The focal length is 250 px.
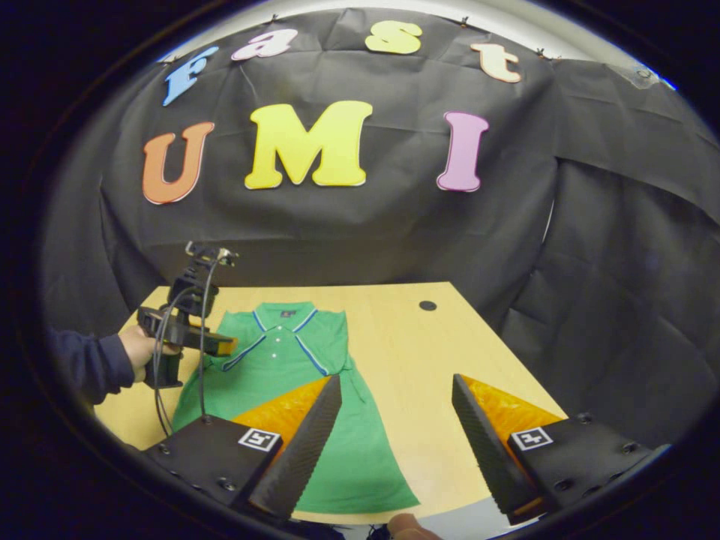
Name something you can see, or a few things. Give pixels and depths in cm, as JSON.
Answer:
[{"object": "shirt", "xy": [364, 457], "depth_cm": 25.4}]

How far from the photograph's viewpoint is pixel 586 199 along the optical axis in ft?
1.692

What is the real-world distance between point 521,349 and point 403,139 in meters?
1.046

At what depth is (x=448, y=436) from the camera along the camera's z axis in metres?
0.283

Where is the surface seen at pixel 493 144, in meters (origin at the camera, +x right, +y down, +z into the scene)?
(0.420, -0.483, 0.601)

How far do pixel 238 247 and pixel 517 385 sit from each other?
85.4cm

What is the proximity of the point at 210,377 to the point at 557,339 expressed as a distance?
111.9 centimetres

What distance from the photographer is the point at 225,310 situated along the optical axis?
0.626 meters

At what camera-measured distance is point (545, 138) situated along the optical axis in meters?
0.568

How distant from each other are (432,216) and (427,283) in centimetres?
27.3

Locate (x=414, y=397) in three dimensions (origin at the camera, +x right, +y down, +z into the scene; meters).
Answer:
(0.091, 0.266, 0.376)

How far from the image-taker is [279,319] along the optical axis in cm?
60.4

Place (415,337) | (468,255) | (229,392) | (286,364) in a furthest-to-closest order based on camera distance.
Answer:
1. (468,255)
2. (415,337)
3. (286,364)
4. (229,392)

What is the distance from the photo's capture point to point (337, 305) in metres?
0.685

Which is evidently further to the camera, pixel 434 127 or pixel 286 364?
pixel 434 127

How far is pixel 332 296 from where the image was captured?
0.736 metres

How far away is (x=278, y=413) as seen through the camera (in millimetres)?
95

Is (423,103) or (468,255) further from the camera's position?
(468,255)
